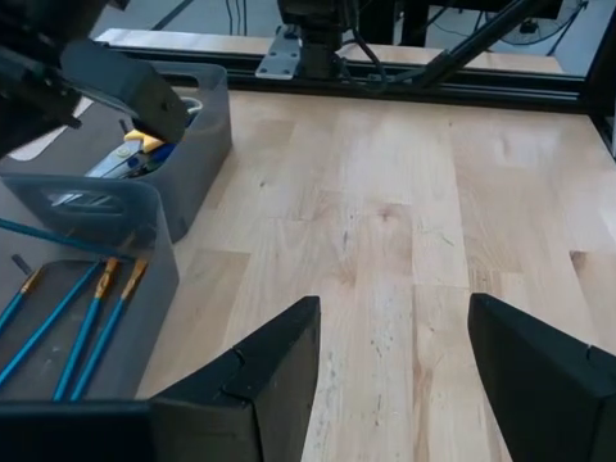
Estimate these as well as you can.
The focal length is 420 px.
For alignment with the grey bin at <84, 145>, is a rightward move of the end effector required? No
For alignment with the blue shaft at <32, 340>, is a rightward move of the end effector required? No
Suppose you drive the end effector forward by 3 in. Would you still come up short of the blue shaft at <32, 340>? Yes
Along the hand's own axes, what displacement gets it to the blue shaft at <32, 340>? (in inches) Left by 9.5 in, down by 4.6 in, forward by 6.0 in
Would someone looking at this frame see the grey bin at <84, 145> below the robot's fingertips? No
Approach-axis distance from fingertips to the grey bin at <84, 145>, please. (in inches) Approximately 12.4 in
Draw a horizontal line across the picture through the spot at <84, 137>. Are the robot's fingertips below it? Yes
